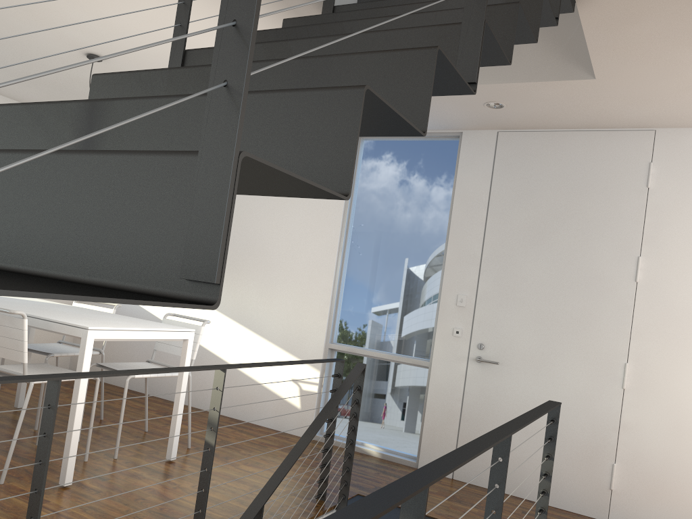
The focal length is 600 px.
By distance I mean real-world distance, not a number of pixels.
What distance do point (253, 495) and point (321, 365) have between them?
1.39 meters

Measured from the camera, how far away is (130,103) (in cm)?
107

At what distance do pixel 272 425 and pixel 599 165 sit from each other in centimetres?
278

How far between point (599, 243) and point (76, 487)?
9.84ft

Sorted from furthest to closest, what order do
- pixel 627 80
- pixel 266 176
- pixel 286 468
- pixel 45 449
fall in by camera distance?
pixel 627 80 > pixel 286 468 > pixel 45 449 > pixel 266 176

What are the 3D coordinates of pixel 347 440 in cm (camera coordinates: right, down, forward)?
(1, 82, 296)

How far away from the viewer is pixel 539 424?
349 cm

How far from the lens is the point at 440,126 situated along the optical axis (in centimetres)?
387

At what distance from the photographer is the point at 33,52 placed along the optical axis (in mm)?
3536

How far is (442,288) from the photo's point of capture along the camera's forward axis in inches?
152

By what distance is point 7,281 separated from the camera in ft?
1.77

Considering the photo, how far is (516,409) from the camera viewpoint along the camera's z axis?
3559mm

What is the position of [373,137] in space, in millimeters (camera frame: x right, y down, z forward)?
(194, -976, 4248)

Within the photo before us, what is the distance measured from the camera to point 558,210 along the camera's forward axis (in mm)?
3556

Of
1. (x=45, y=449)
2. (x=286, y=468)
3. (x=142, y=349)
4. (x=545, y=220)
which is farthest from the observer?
(x=142, y=349)

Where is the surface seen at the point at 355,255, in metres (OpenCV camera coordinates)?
(0.07, -0.14, 4.24)

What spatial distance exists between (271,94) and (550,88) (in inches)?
96.8

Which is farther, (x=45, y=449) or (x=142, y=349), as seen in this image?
(x=142, y=349)

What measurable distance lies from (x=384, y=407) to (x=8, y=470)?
223cm

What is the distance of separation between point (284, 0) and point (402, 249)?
6.49 ft

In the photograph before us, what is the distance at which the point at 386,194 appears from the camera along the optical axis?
418 cm

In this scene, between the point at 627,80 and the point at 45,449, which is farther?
the point at 627,80

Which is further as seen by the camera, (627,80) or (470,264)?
(470,264)
